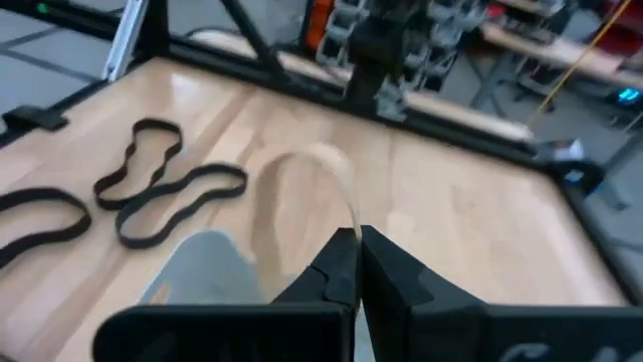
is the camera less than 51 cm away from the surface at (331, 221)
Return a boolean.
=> True
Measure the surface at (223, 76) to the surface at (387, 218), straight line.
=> 36.1 cm.
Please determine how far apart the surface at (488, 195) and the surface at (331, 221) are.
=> 26.4 cm.
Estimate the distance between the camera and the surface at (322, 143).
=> 47.2 cm.
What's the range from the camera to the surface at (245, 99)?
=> 51.0 cm.
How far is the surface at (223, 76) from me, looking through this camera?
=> 54.3 cm.
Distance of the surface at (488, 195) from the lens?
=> 48.0 cm.
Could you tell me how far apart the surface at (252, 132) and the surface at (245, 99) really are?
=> 8.8 cm.
